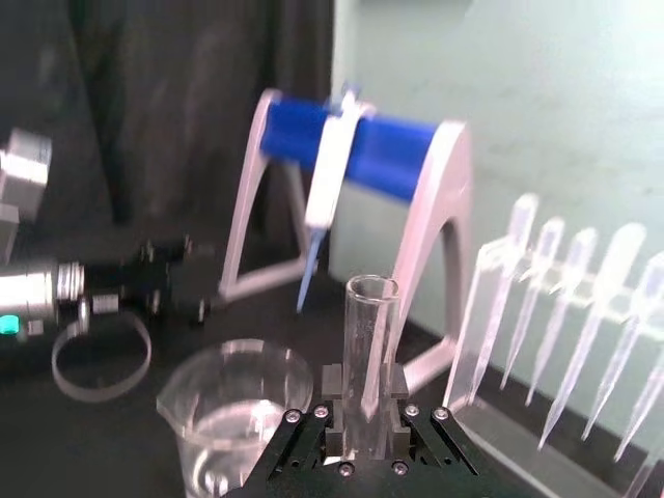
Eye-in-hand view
Query: camera to the test tube seen at 369,332 distance pls
Give it in mm.
Result: 132mm
Query: What depth does the camera see point 499,284 at? Give it in mm.
Result: 340mm
Query: Estimate the distance from the camera to point 80,148. Give it in mm.
Result: 688mm
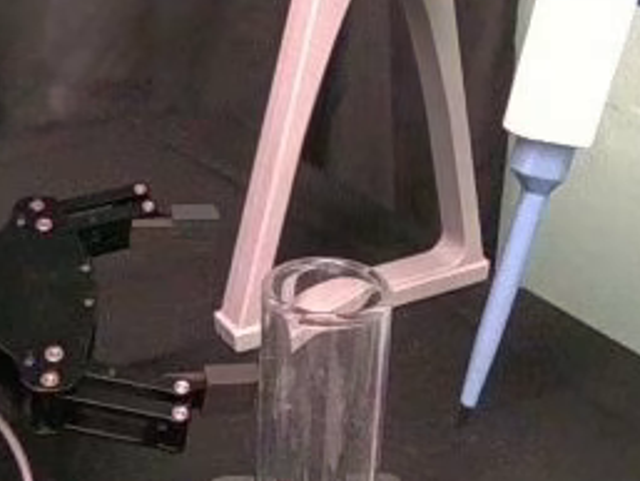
Query: camera to point 227,447 distance pls
Give it in mm.
Result: 440mm
Query: What depth does the camera see point 442,419 at? Give it in mm.
Result: 478mm
Query: Estimate the distance from the camera to point 272,158. Give it in mm.
Result: 490mm
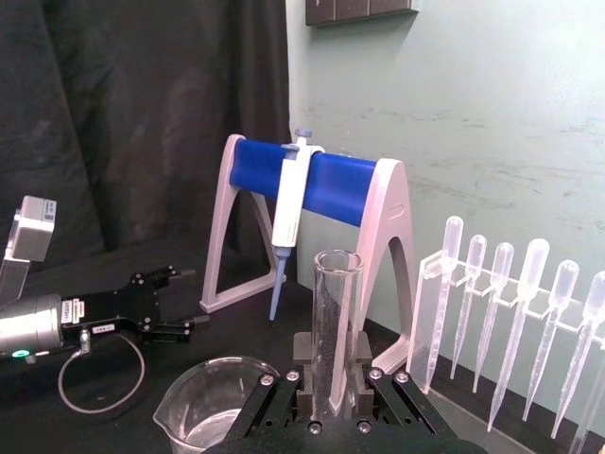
Query: camera to point 508,156 distance pls
Give it in mm.
Result: 655mm
Query: What depth does the camera see point 582,170 at? Give it in mm.
Result: 583mm
Query: Estimate the distance from the camera to the tube seen at 335,311. Give it in mm.
Result: 133mm
